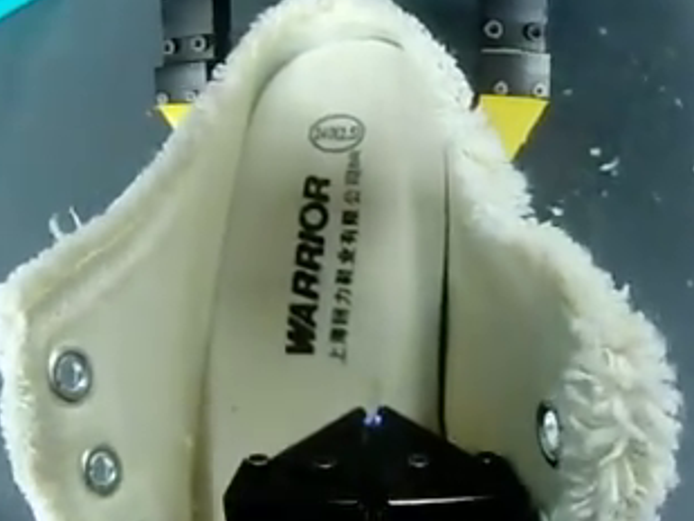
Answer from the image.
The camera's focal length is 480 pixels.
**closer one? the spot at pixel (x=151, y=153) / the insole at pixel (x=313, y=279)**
insole at pixel (x=313, y=279)

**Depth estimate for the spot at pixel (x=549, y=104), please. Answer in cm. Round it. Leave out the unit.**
16

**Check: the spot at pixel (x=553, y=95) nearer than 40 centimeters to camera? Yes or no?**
yes

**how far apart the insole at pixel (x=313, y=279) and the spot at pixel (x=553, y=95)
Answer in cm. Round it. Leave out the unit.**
11

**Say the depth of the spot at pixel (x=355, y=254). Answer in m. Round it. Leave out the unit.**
0.12

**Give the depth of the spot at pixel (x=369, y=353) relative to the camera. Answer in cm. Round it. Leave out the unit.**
12

